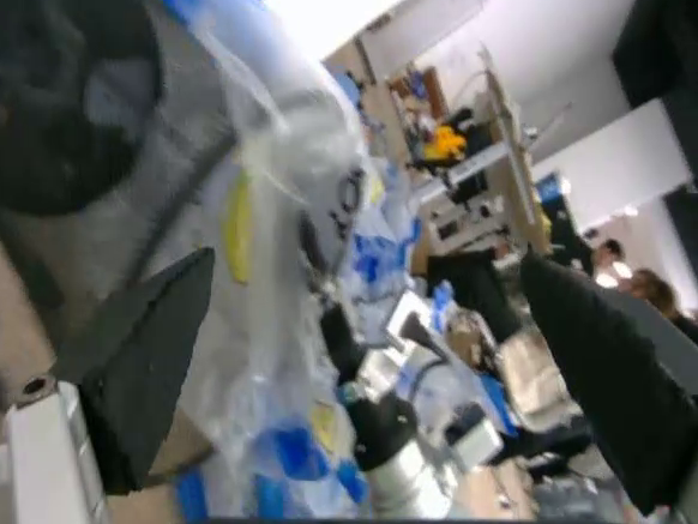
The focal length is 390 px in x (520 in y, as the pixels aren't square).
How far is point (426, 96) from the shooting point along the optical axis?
14.166ft

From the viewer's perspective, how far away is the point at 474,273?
1.915 metres

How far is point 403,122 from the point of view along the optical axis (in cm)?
391.8

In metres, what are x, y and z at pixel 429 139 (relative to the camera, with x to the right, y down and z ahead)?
(0.881, -0.994, 4.275)

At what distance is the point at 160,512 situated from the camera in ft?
1.945

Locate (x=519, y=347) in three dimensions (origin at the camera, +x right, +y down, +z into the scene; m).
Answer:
(0.752, 0.280, 1.744)

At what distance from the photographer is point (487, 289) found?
6.071 ft

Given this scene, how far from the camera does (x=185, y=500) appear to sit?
62.5cm

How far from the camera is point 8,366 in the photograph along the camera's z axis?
0.480 m

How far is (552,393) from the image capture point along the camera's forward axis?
5.623ft

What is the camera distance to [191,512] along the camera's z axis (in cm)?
62.4
